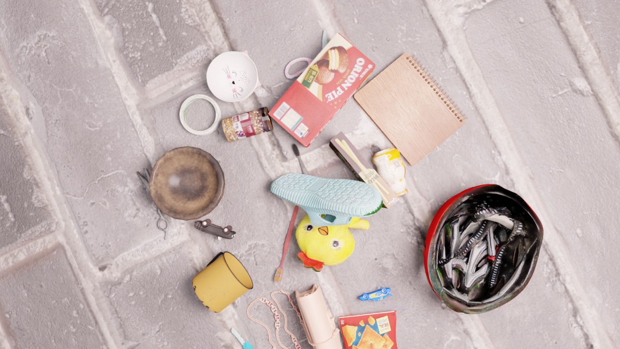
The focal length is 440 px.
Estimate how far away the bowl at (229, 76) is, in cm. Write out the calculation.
Opposite edges: (206, 76), (258, 77)
Real size ≈ 11.9 cm
Apparent size = √((258 - 206)² + (77 - 76)²) = 52 px
Depth = focal length × real size / apparent size = 440 × 11.9 / 52 = 100.7 cm
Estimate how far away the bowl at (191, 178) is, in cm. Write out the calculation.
Opposite edges: (148, 183), (225, 183)
Real size ≈ 17.1 cm
Apparent size = 225 - 148 = 77 px
Depth = focal length × real size / apparent size = 440 × 17.1 / 77 = 97.7 cm
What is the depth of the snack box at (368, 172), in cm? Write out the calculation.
Opposite edges: (334, 137), (393, 204)
Real size ≈ 19.6 cm
Apparent size = √((393 - 334)² + (204 - 137)²) = 89 px
Depth = focal length × real size / apparent size = 440 × 19.6 / 89 = 96.9 cm
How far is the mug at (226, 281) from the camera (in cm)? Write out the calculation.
Opposite edges: (198, 298), (243, 265)
Real size ≈ 12.3 cm
Apparent size = √((243 - 198)² + (298 - 265)²) = 56 px
Depth = focal length × real size / apparent size = 440 × 12.3 / 56 = 96.6 cm
